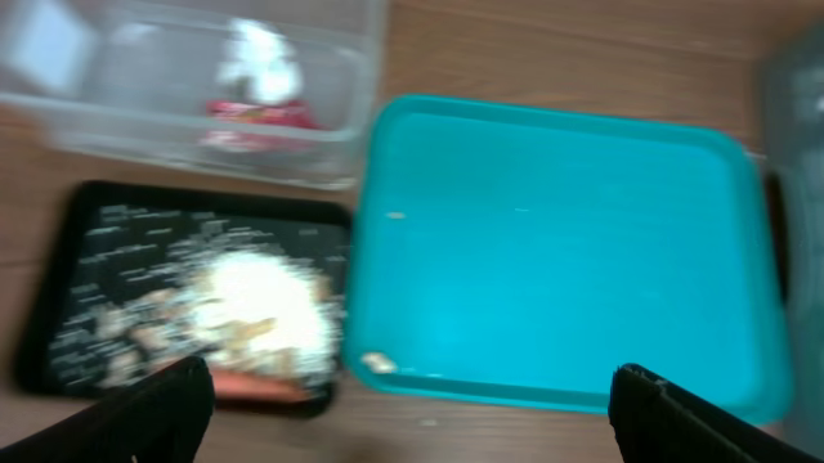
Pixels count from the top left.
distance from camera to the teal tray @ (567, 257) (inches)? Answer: 16.6 inches
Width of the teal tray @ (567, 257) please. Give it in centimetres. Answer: 42.5 centimetres
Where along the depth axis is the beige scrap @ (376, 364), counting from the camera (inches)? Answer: 14.8 inches
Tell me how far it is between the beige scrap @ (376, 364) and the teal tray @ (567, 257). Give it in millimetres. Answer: 214 millimetres
